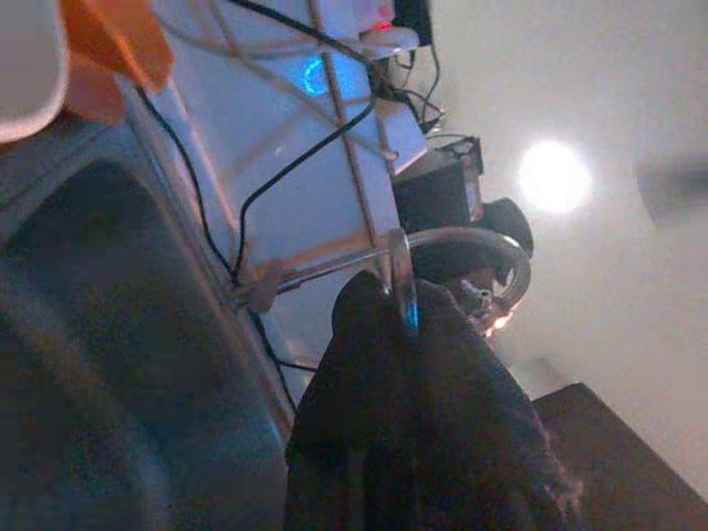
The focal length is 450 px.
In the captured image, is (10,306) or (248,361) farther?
(248,361)

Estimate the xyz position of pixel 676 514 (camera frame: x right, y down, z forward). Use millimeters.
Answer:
(320, 253, 453)

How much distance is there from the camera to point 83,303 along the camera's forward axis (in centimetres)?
41.3

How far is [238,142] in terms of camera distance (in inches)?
18.67

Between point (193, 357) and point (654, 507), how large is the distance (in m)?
0.51

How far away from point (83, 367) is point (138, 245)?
13.7 cm

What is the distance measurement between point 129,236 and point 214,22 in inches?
8.31

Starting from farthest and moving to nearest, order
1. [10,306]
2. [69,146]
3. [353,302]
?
[10,306], [69,146], [353,302]

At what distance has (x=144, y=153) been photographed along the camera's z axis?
356mm

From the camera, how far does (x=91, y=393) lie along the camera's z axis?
1.430 feet

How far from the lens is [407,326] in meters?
0.08

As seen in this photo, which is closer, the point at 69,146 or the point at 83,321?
the point at 69,146

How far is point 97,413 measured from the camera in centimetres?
43.9

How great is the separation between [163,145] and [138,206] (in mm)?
65

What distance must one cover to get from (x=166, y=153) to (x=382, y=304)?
0.39 m

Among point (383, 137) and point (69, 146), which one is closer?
point (69, 146)

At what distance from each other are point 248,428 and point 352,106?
1.266 feet

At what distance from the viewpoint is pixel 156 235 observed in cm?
40.8

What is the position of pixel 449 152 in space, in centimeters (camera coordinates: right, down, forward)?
(13.9, -17.3, 69.3)

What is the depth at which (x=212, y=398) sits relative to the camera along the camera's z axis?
1.680 ft

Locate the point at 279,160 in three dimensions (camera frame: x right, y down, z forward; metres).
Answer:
(-0.087, -0.113, 0.491)

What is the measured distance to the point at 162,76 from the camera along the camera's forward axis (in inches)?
10.73

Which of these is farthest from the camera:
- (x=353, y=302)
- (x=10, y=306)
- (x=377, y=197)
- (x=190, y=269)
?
(x=377, y=197)
